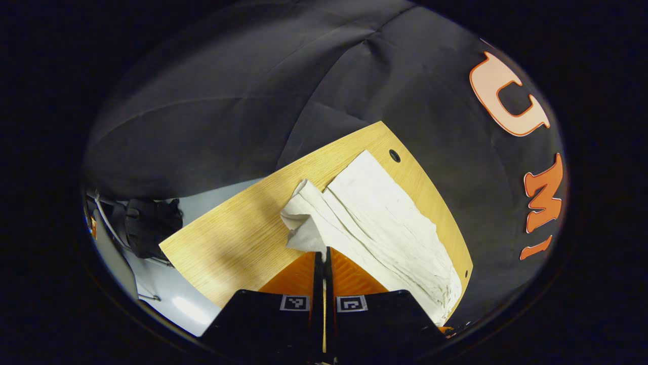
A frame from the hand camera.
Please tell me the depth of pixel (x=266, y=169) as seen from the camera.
0.846 m
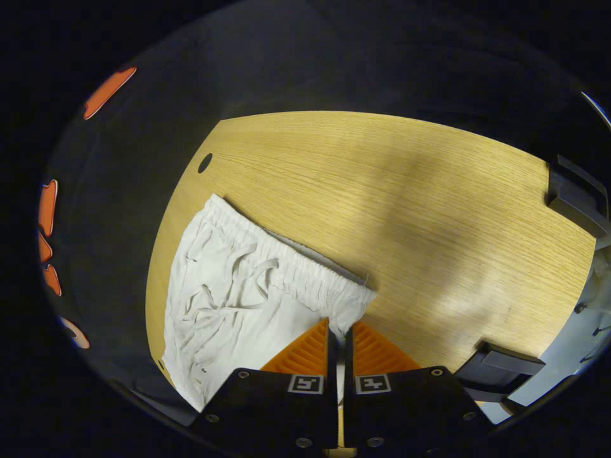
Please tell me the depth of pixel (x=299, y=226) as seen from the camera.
0.207 m
